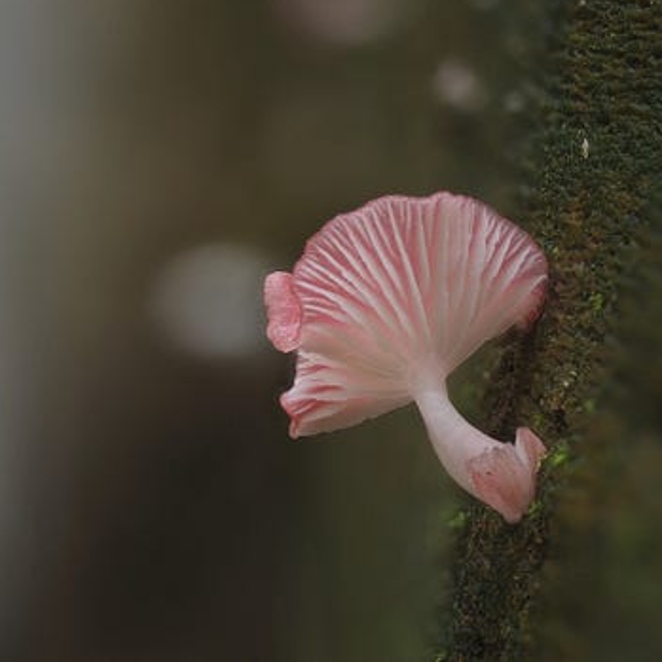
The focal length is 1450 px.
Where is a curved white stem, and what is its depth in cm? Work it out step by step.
Position in the image: (482, 456)
Edge pixels: (414, 395), (530, 499)
Apparent size = √((530 − 414)² + (499 − 395)²) = 156 px
Physical size ≈ 1.3 cm
Distance from the camera = focal length × physical size / apparent size = 1450 × 1.3 / 156 = 12.1 cm
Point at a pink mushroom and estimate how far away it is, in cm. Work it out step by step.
Position in the image: (408, 329)
Edge pixels: (348, 215), (514, 522)
Apparent size = √((514 − 348)² + (522 − 215)²) = 349 px
Physical size ≈ 3.0 cm
Distance from the camera = focal length × physical size / apparent size = 1450 × 3.0 / 349 = 12.5 cm
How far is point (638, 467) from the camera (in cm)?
9.4
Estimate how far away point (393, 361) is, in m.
0.127
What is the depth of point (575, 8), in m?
0.140
